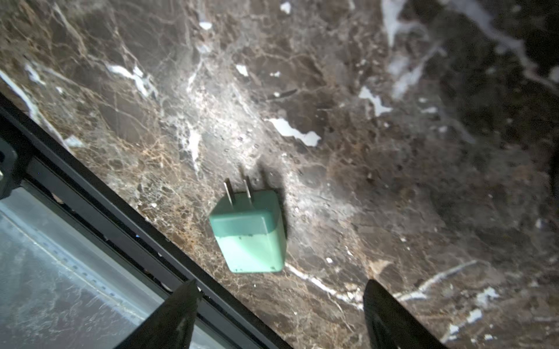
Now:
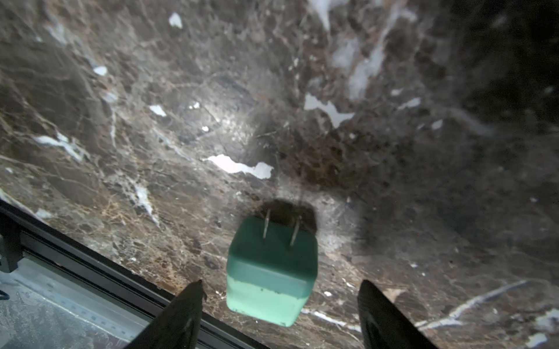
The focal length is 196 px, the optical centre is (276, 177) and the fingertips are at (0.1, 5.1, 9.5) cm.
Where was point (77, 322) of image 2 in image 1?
[51, 271]
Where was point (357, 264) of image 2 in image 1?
[361, 233]
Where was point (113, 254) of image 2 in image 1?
[133, 197]
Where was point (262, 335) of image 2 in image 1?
[254, 301]
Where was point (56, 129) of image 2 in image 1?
[135, 63]
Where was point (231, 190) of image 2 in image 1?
[279, 151]
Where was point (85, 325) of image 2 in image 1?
[63, 274]
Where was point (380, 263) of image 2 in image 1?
[379, 234]
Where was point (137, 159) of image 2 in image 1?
[204, 107]
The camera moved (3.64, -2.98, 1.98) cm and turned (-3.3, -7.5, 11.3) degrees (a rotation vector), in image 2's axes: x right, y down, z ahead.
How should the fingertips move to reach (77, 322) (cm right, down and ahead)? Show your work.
Same point in image 1: (51, 271)
Lens distortion: small
With the camera's turn undone = (51, 271) rotated by (3.3, 7.5, -11.3) degrees = (125, 281)
Disparity in x = 125 - 77 = 48 px
Pixels from centre = 125 - 276 = -151 px
Depth = (focal length · move right - pixels from centre · move ahead) / disparity = (196 · 3.64 - (-151) · 1.98) / 48 = (713.44 - (-298.98)) / 48 = 1012.42 / 48 = 21.1 cm
Right of the camera ≈ -21.6 cm
Down from the camera ≈ 14.7 cm
Offset = (right, down, depth) - fingertips = (-21.6, 14.7, 21.1) - (0.1, 5.1, 9.5) = (-21.7, 9.6, 11.6) cm
Between the fingers? no
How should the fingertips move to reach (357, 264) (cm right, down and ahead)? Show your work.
Same point in image 1: (361, 233)
Lens distortion: small
With the camera's turn undone = (361, 233) rotated by (3.3, 7.5, -11.3) degrees = (401, 203)
Disparity in y = 203 - 264 = -61 px
Pixels from centre = 203 - 177 = 26 px
Depth = (focal length · move down - pixels from centre · move ahead) / disparity = (196 · (-2.98) - 26 · 1.98) / (-61) = (-584.08 - 51.48) / (-61) = -635.56 / (-61) = 10.4 cm
Right of the camera ≈ 4.3 cm
Down from the camera ≈ 4.3 cm
Offset = (right, down, depth) - fingertips = (4.3, 4.3, 10.4) - (0.1, 5.1, 9.5) = (4.2, -0.8, 0.9) cm
Between the fingers? maybe
